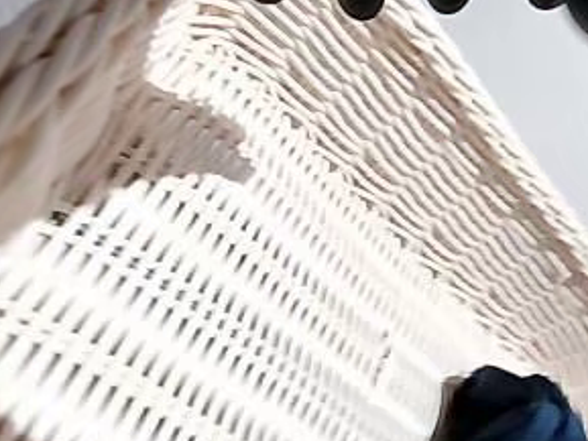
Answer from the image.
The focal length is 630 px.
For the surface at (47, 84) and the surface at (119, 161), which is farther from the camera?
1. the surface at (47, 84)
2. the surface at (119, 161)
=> 2
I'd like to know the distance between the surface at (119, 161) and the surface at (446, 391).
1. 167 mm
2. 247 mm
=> 1
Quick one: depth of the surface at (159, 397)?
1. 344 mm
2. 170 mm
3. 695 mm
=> 2
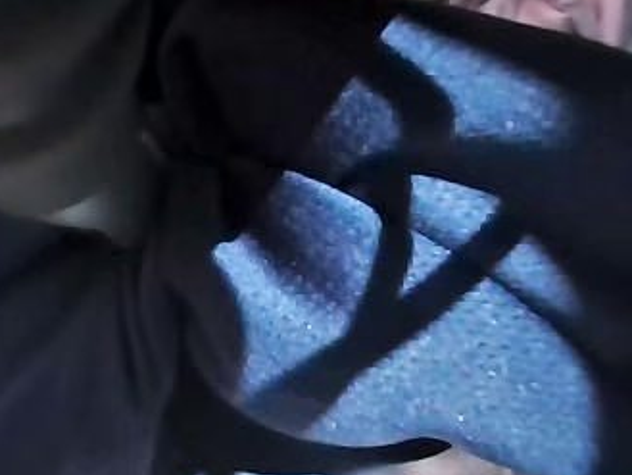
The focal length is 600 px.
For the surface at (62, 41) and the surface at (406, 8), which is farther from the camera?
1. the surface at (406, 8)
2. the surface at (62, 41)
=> 1
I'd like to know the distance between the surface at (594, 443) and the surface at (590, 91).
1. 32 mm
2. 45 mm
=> 2
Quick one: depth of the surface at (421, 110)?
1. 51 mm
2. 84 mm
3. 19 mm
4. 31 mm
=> 2
